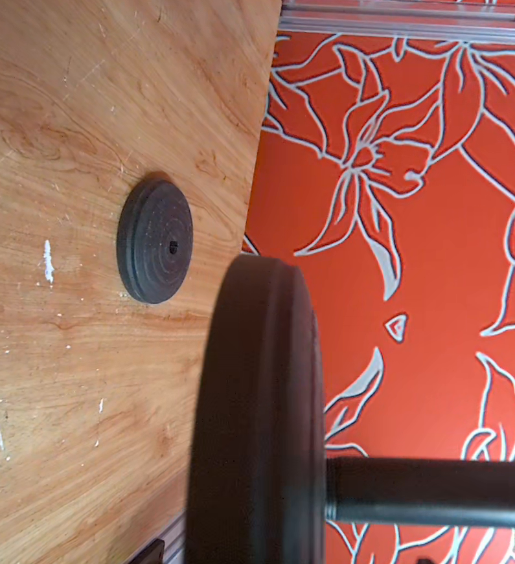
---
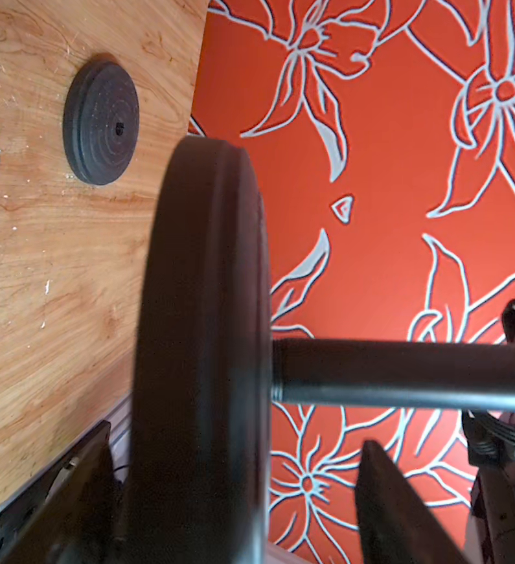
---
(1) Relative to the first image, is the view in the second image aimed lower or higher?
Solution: lower
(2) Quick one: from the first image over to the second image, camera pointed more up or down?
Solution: down
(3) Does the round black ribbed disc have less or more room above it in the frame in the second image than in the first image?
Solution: less
